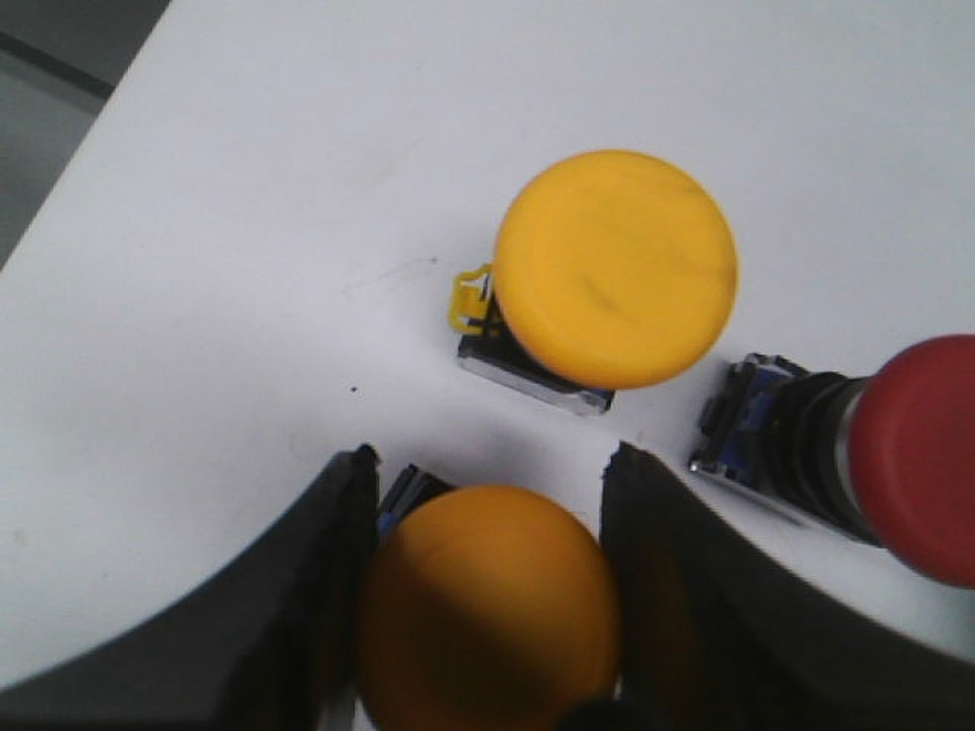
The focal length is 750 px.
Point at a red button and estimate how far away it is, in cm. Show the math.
Position in the image: (911, 433)
Edge pixels: (911, 347), (911, 564)
Size in pixels = 564 − 347 = 217 px
Real size ≈ 3.2 cm
Depth = focal length × real size / size in pixels = 750 × 3.2 / 217 = 11.1 cm
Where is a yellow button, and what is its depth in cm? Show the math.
Position in the image: (617, 265)
Edge pixels: (494, 269), (736, 269)
Size in pixels = 736 − 494 = 242 px
Real size ≈ 3.7 cm
Depth = focal length × real size / size in pixels = 750 × 3.7 / 242 = 11.5 cm
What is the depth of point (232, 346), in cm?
18.0
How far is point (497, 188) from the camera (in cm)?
19.2
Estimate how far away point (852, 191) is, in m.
0.202
